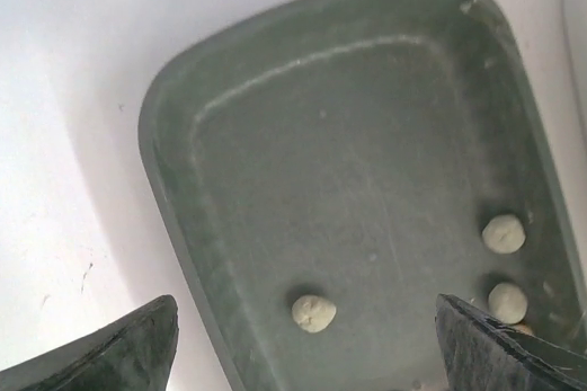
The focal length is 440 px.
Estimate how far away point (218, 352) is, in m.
0.291
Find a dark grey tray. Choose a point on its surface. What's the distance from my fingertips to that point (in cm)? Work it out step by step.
Where the fingertips would meet: at (305, 306), depth: about 14.9 cm
Dark grey tray: at (335, 147), depth: about 34.2 cm
Forward = object depth - fingertip depth = 34.2 - 14.9 = 19.3 cm
Right of the fingertips: about 2.0 cm
Down from the fingertips: about -10.0 cm
Straight-line distance = sqrt(forward^2 + right^2 + down^2) = sqrt(19.3^2 + 2.0^2 + (-10.0)^2) = 21.8 cm
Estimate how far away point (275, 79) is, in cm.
32.9
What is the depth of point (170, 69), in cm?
26.6
